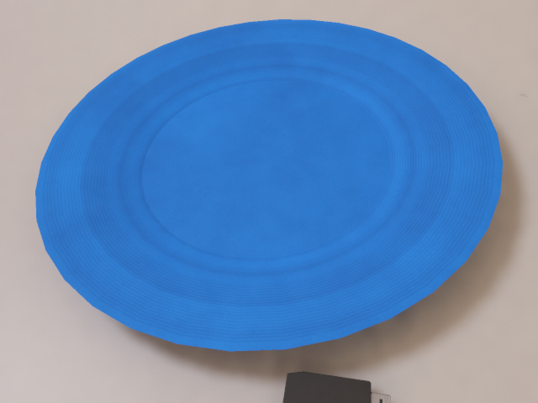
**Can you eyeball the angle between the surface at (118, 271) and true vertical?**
74°.

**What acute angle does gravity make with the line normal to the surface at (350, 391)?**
0°.

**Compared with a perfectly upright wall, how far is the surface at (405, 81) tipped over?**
74°.

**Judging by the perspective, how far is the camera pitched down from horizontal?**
49°.

